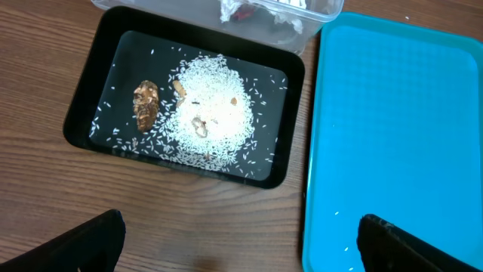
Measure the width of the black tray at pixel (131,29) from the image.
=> 18.9 centimetres or so.
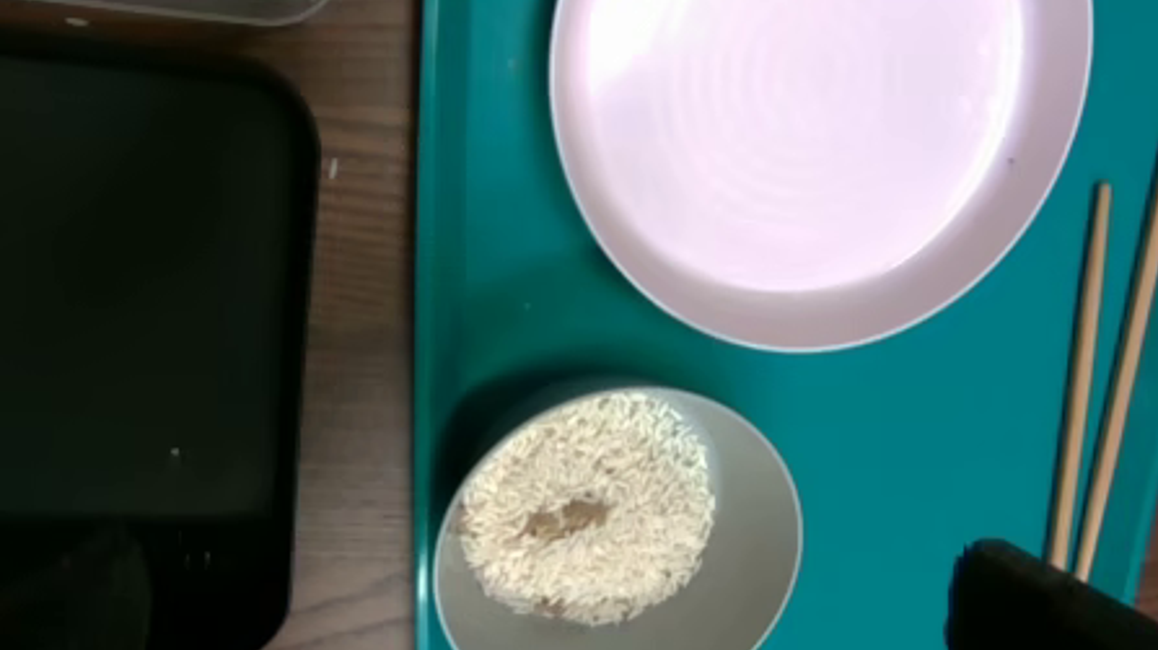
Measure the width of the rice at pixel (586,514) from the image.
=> 9.2 centimetres or so.
